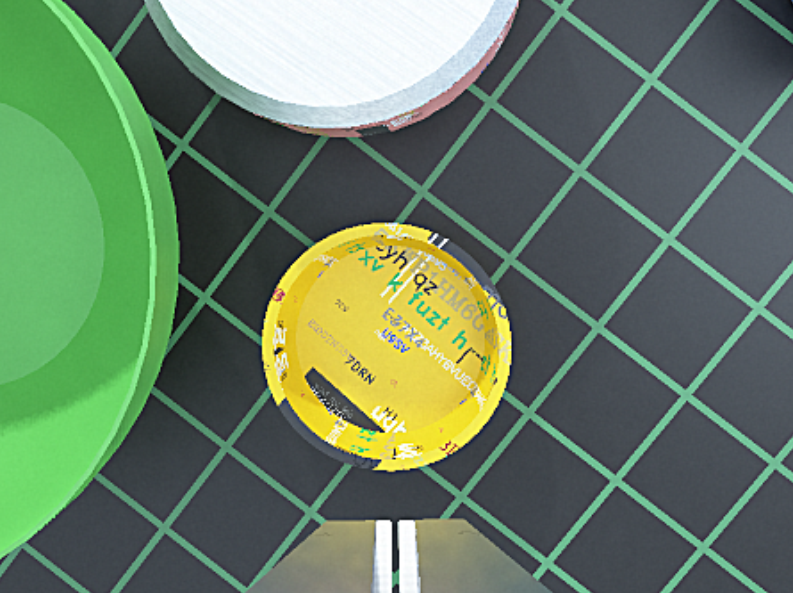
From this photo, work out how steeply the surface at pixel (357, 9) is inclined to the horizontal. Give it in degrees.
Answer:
0
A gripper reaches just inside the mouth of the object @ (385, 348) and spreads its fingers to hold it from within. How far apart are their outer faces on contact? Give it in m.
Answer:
0.05
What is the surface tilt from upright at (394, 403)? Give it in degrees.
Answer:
90
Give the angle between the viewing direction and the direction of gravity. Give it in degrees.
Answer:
7
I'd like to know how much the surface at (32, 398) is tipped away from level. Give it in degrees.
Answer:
36
